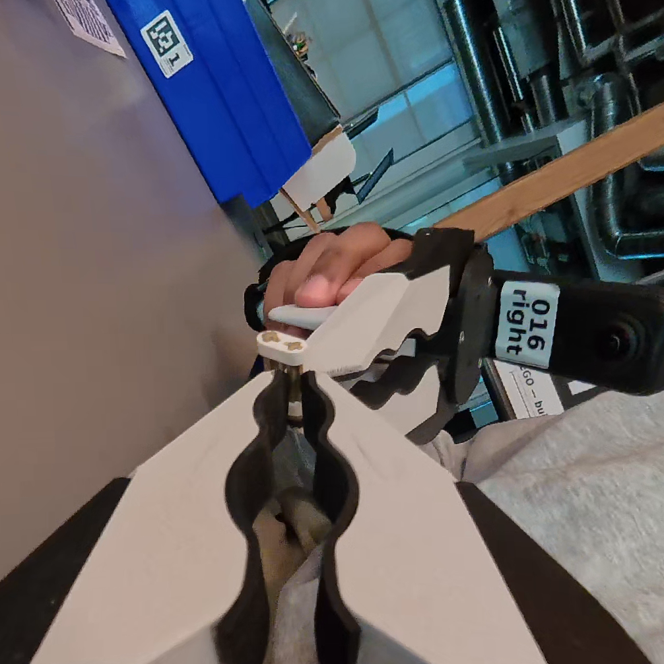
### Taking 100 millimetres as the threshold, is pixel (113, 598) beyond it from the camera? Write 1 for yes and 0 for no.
0

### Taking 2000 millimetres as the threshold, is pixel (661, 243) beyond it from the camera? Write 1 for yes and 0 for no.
1

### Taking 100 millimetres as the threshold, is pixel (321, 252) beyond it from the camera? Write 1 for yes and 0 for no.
1

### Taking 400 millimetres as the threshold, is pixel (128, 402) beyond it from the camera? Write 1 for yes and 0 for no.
0

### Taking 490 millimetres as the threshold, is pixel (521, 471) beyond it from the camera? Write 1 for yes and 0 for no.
0

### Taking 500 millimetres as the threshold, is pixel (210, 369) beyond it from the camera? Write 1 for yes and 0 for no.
0

